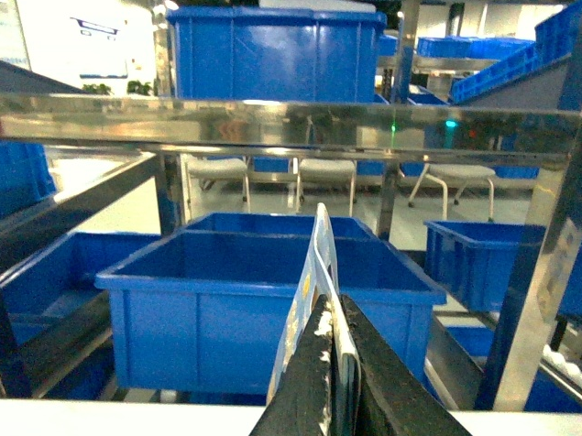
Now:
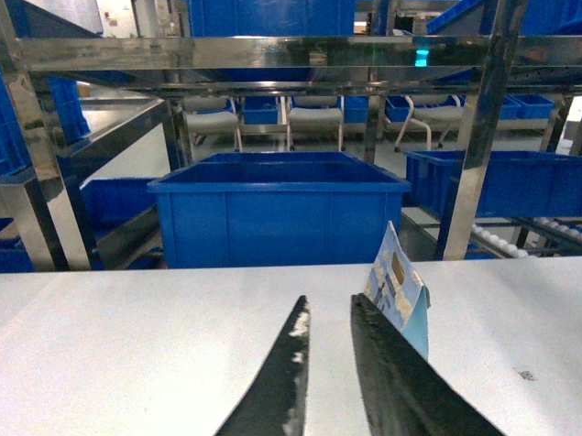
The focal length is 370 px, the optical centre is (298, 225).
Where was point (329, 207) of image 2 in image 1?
hidden
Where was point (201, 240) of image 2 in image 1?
[162, 351]
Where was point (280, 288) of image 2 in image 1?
out of view
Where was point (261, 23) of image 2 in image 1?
[263, 78]
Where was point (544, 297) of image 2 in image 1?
out of view
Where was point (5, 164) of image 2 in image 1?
out of view
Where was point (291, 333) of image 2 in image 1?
on the gripper
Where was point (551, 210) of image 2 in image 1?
out of view
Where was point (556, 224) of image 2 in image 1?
out of view
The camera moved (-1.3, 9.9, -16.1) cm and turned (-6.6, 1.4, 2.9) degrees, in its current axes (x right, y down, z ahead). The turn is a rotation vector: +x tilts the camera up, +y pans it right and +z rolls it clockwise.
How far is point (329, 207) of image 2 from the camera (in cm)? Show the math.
Match in image 1: hidden, so can't triangulate
Depth by eye ≈ 66.8 cm
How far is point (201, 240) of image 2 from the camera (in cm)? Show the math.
Match in image 1: (162, 351)
Lens distortion: small
Without the rotation = (162, 351) rotated by (6.6, -1.4, -2.9) degrees = (162, 313)
Parallax in y = 313 - 240 = 73 px
Pixels from centre = 313 - 225 = 88 px
Depth = (focal length × move down - pixels from centre × move ahead) / parallax = (370 × 9.9 - 88 × (-16.1)) / 73 = (3663 - (-1416.8)) / 73 = 5079.8 / 73 = 69.6 cm
